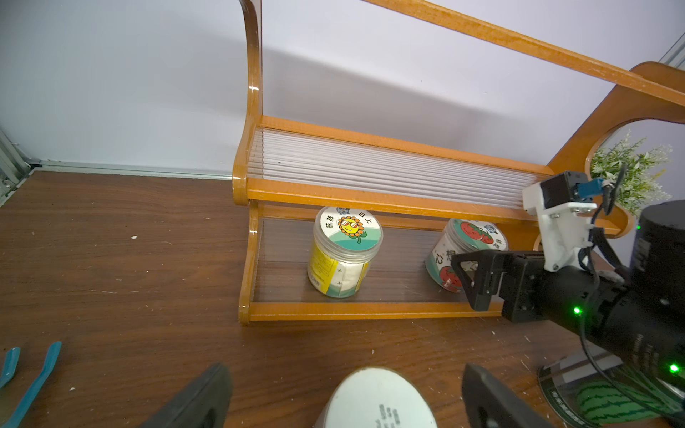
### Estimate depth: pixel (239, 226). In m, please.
0.390m

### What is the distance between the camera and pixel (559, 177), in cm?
24.3cm

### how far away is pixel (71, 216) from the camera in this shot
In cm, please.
33.9cm

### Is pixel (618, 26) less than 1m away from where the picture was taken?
yes

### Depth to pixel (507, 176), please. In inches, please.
14.2in

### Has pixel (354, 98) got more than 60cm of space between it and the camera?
no

